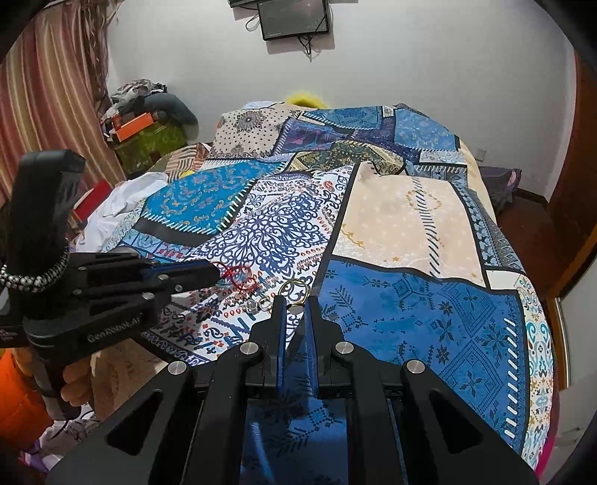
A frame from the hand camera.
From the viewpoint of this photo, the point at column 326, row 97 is 122 centimeters away.
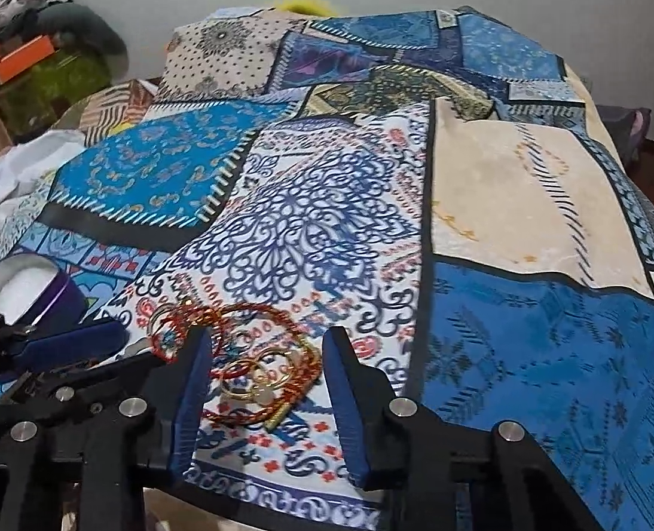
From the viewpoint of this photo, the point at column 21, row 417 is 8 centimeters away.
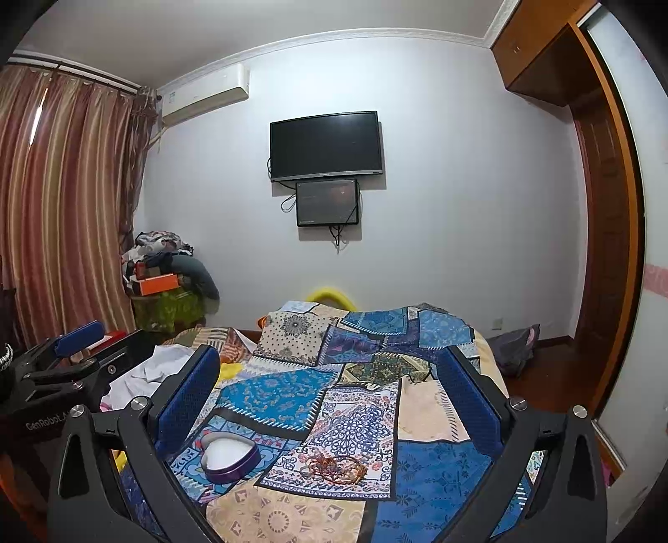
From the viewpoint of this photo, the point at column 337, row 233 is 167 centimeters away.
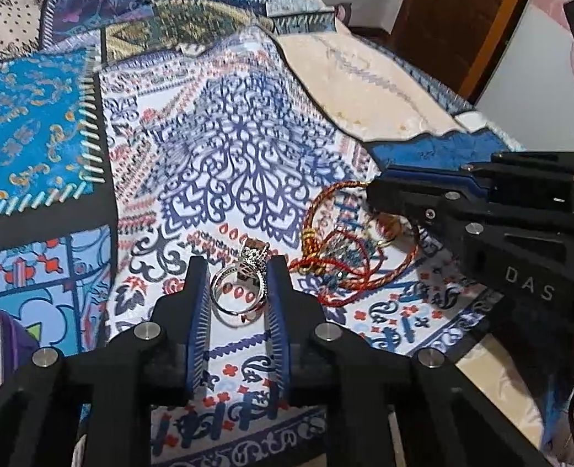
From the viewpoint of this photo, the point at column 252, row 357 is 12 centimeters away.
